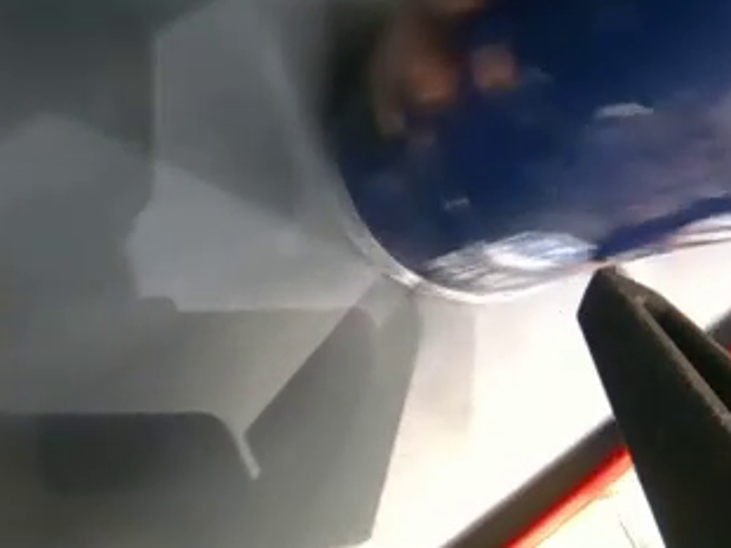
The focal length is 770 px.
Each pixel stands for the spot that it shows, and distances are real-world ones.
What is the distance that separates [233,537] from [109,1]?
11.4 cm

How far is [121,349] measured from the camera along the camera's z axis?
0.148 m

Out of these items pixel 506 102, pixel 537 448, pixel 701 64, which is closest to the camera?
pixel 701 64

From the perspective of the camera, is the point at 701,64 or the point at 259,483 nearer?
the point at 701,64

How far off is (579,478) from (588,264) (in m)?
0.072

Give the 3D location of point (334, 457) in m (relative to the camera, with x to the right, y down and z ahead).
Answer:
(-0.007, 0.038, 0.161)

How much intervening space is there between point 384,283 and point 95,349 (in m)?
0.063

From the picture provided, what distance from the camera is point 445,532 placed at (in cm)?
16.9

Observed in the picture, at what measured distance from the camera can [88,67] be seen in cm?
15.4

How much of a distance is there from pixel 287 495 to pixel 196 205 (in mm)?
63

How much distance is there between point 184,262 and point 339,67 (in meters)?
0.055

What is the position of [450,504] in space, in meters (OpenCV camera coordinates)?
(0.018, 0.050, 0.170)

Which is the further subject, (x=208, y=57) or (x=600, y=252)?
(x=208, y=57)

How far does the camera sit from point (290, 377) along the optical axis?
0.160 metres

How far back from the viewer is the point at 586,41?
84 mm

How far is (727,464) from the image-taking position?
0.322ft

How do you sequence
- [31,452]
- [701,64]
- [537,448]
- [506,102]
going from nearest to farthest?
[701,64], [506,102], [31,452], [537,448]

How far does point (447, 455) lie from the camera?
0.560ft

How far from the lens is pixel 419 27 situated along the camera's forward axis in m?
0.120

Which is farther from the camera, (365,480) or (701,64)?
(365,480)

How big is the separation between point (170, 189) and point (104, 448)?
0.055m

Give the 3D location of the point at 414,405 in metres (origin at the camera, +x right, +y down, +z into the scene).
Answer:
(0.010, 0.028, 0.169)

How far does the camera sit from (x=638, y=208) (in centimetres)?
9.8
